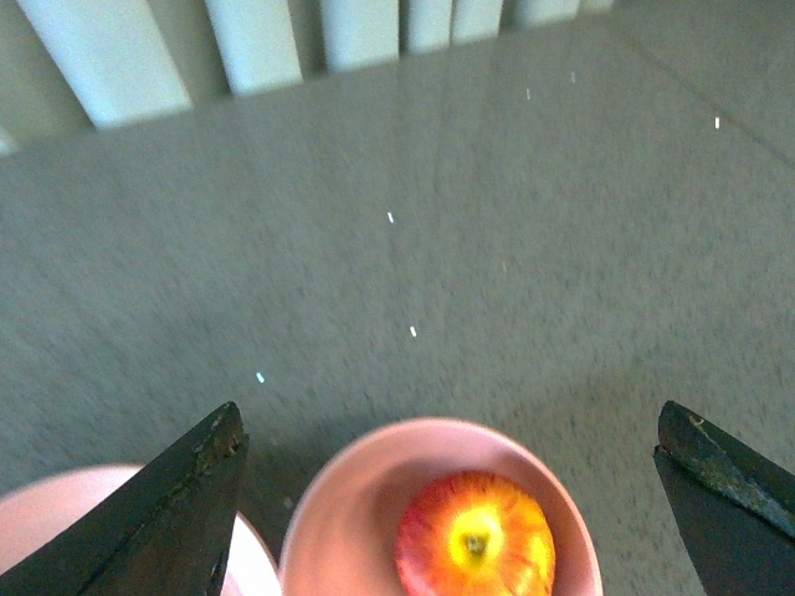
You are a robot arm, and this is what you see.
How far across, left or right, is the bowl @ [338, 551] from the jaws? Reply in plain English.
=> It comes to 3.6 centimetres left.
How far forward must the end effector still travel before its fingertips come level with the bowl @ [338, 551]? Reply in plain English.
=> Around 6.7 centimetres forward.
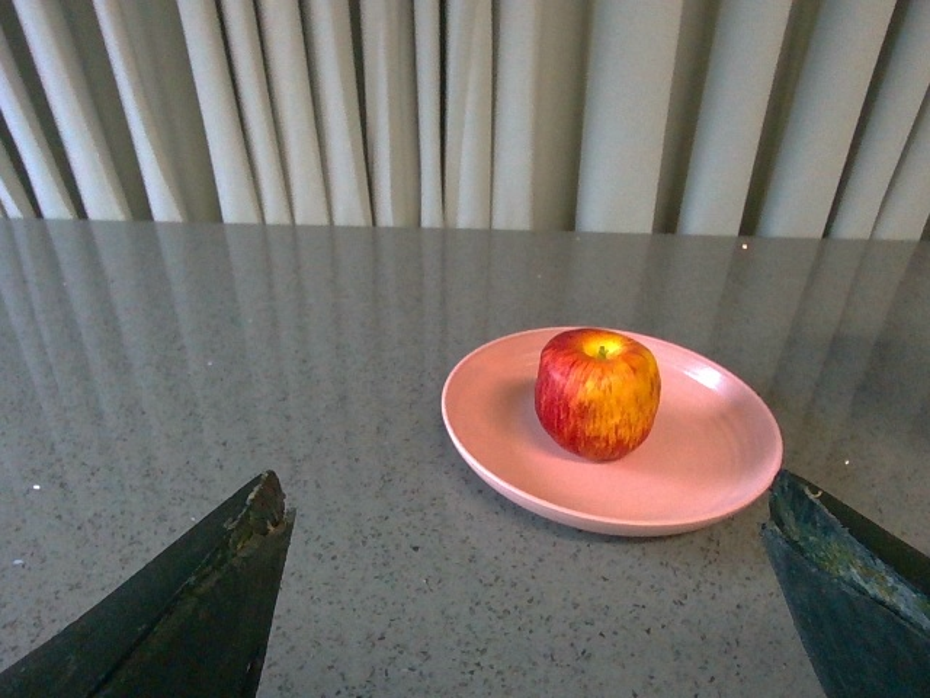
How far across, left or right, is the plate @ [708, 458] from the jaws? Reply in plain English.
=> It comes to 13.1 centimetres right.
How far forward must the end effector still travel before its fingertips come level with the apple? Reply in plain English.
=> Around 17.2 centimetres forward.
